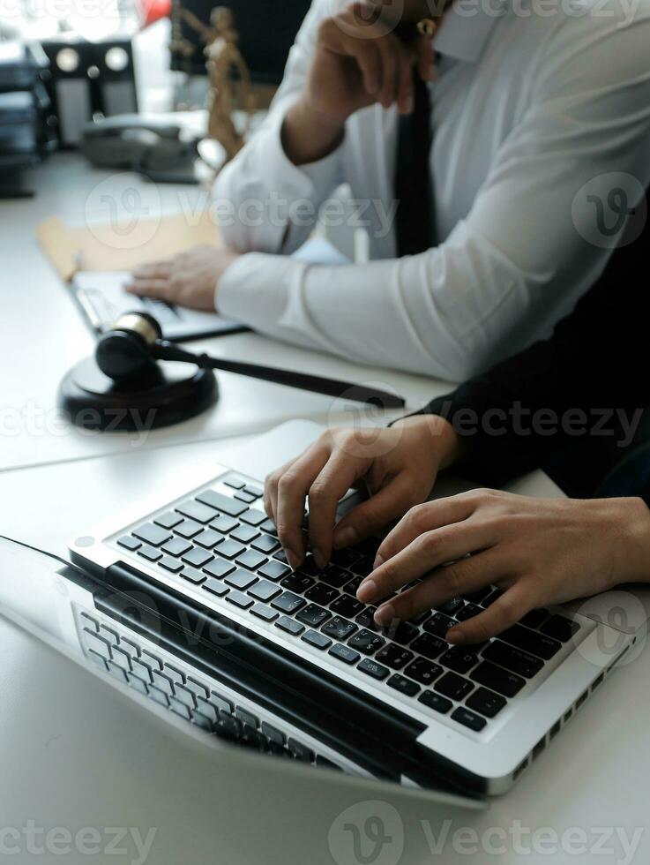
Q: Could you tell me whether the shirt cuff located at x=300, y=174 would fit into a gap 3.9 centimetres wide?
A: no
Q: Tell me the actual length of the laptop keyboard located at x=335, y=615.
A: That's around 25.6 centimetres.
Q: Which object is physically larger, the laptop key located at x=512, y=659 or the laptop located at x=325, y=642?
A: The laptop is larger.
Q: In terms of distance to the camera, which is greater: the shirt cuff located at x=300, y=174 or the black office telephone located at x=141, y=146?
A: The black office telephone.
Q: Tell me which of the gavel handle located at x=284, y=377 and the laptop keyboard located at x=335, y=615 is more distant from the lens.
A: The more distant is the gavel handle.
